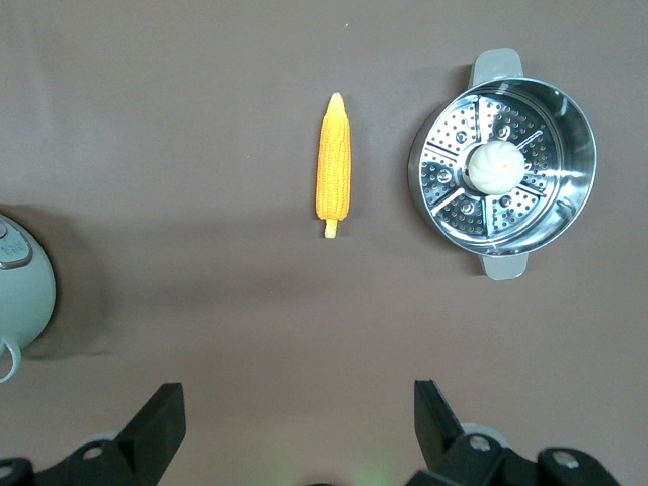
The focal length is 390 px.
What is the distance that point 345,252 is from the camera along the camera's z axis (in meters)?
0.623

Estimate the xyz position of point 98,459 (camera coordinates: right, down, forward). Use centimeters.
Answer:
(-5.9, 5.5, 10.0)

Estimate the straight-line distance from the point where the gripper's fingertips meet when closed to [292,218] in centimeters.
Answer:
46.2

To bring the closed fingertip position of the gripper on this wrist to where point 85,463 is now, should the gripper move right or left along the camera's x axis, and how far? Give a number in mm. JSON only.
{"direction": "left", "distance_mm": 51}

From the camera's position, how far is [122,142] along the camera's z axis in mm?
589

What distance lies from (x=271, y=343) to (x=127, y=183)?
34.2 centimetres

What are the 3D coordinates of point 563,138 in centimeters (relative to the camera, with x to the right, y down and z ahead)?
(34.5, -15.5, 56.4)

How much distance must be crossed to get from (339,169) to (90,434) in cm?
63.8

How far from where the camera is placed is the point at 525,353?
0.657 metres

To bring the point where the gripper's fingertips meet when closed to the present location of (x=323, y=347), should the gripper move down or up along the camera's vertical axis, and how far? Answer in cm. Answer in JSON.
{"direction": "down", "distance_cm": 11.3}

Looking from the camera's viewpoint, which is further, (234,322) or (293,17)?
(234,322)

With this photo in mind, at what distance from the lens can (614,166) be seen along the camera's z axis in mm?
594

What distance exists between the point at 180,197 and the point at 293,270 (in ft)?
0.683

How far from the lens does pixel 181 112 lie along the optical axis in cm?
58.0

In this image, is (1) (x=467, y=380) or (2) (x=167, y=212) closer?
(2) (x=167, y=212)

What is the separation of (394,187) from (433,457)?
1.667 feet

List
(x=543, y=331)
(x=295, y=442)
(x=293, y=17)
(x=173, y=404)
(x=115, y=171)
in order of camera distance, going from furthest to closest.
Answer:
(x=295, y=442) → (x=543, y=331) → (x=115, y=171) → (x=293, y=17) → (x=173, y=404)

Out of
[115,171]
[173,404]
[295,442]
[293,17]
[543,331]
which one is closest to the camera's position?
[173,404]

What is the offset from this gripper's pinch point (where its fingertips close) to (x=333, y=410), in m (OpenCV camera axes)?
(0.023, 0.229, 0.515)

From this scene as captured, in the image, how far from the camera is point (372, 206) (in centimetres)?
60.8

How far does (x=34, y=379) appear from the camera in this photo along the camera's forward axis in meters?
0.669

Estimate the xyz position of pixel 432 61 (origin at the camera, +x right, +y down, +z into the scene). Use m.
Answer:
(0.155, -0.266, 0.565)

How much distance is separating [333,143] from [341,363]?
14.24 inches

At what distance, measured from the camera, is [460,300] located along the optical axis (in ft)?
2.096

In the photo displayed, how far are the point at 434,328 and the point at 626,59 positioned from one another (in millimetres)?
488

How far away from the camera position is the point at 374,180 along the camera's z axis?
1.970ft

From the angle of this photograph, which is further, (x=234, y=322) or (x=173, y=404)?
(x=234, y=322)
